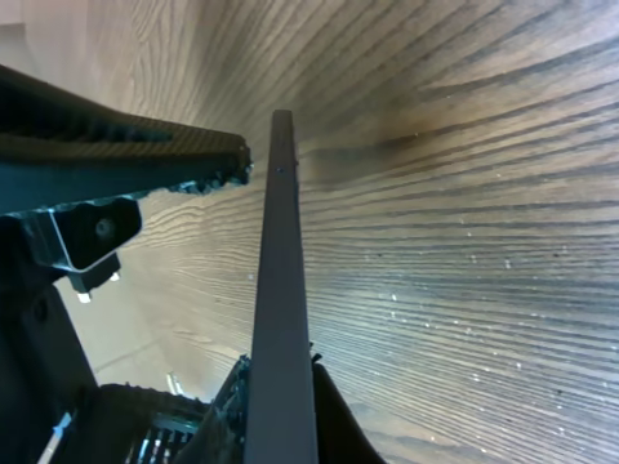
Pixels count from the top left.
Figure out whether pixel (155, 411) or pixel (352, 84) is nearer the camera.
pixel (155, 411)
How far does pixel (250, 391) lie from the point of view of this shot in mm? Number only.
67
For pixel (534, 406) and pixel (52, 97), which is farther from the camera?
pixel (534, 406)
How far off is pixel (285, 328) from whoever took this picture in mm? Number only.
77
